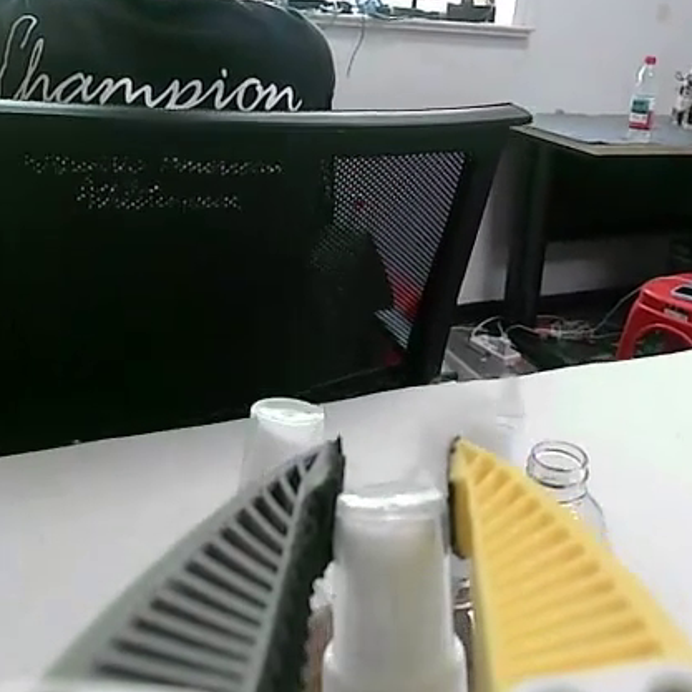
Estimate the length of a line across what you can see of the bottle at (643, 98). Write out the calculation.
Physical size ≈ 18.9 cm
Endpoints: (639, 141), (647, 57)
Size in the image = √((647 − 639)² + (141 − 57)²) = 84 px
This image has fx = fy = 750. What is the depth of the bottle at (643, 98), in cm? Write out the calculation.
Depth = focal length × physical size / size in the image = 750 × 18.9 / 84 = 168.7 cm
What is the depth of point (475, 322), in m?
2.194
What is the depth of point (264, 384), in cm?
61.3
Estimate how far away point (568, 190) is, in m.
2.031
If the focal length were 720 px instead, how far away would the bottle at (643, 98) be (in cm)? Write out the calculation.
Depth = focal length × physical size / size in the image = 720 × 18.9 / 84 = 162.0 cm
